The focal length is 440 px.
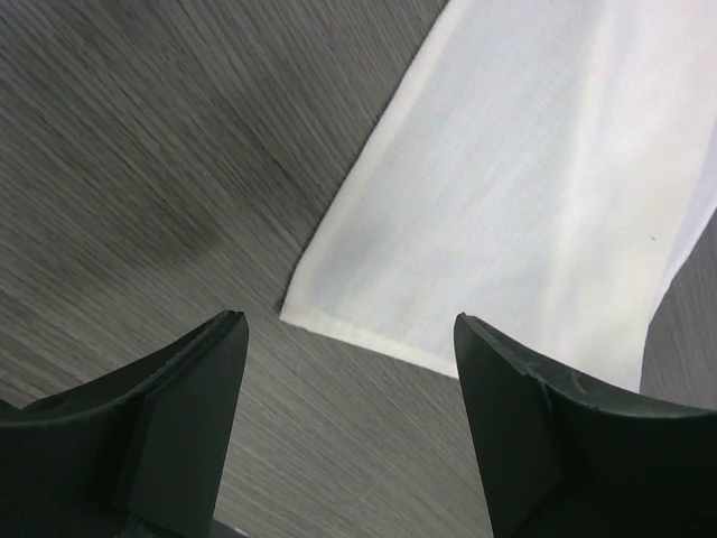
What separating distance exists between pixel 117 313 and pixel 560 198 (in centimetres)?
22.8

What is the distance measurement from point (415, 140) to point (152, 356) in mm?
143

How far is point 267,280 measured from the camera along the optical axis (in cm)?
18.7

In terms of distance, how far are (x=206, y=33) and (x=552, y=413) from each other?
0.507 feet

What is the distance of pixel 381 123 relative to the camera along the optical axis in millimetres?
187

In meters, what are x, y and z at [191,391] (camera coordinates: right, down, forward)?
(-0.038, 0.027, 0.100)

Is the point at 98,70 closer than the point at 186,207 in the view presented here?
Yes

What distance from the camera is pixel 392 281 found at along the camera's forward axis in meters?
0.22

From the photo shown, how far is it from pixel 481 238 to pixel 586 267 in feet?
0.30

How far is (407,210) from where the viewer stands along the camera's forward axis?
20.6cm

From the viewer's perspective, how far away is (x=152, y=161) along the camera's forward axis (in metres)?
0.15

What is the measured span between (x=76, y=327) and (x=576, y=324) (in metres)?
0.28

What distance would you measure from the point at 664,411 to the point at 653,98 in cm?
25.8

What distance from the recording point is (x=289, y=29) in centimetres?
16.0

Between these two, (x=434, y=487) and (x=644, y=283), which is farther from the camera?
(x=644, y=283)

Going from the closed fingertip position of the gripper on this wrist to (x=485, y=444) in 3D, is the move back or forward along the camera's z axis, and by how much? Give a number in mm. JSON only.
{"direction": "back", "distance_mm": 33}

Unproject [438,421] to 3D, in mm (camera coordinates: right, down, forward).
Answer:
(47, 90, 264)

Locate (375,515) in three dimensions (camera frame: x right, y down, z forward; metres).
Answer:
(0.010, 0.148, 0.266)

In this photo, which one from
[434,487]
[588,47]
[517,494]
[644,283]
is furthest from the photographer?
[644,283]

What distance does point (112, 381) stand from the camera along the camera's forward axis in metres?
0.09

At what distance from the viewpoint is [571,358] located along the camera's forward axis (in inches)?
11.87

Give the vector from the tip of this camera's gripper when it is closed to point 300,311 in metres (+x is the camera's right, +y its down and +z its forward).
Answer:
(-0.023, 0.000, 0.049)

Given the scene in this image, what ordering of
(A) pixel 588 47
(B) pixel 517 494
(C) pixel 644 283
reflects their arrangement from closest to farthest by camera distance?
(B) pixel 517 494 → (A) pixel 588 47 → (C) pixel 644 283

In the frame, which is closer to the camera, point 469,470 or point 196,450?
point 196,450

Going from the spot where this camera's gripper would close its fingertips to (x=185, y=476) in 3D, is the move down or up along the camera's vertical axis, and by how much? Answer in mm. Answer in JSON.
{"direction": "down", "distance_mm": 27}

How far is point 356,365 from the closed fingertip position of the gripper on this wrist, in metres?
0.08

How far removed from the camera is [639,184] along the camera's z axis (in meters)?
0.27
